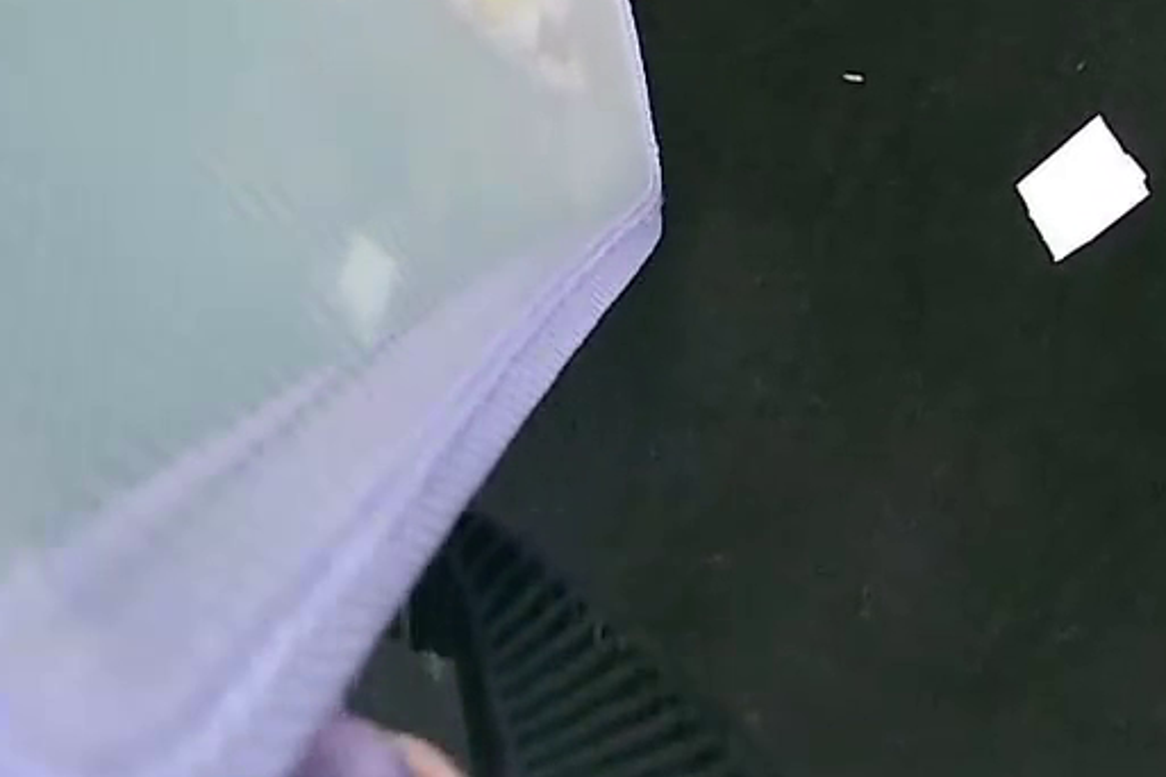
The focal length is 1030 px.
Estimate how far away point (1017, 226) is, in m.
0.23
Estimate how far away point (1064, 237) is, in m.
0.23
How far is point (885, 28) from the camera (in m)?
0.22
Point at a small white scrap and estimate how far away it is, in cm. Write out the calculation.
Location: (1085, 187)
Opposite edges: (1050, 154), (1108, 227)
Size in pixels = √((1108 − 1050)² + (227 − 154)²) = 93 px
Physical size ≈ 2.2 cm
Depth = focal length × physical size ÷ size in pixels = 1030 × 2.2 ÷ 93 = 24.4 cm
